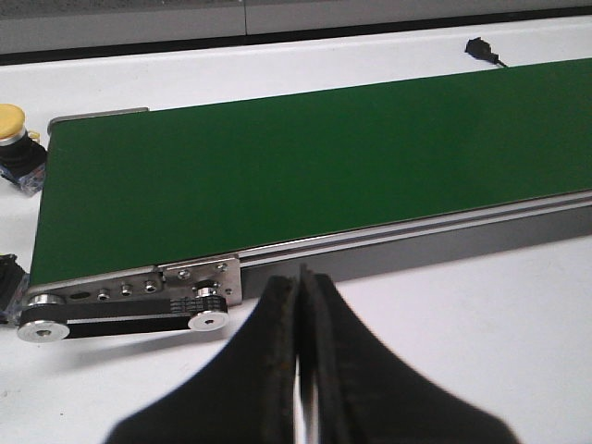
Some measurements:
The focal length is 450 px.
| pixel of the yellow button | 14,117 |
| pixel of the green conveyor belt | 305,157 |
| camera range to the belt pulley at 209,304 | 303 mm |
| distance from camera to the point at 521,95 | 409 mm |
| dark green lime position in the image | no dark green lime in view |
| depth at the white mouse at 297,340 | not in frame |
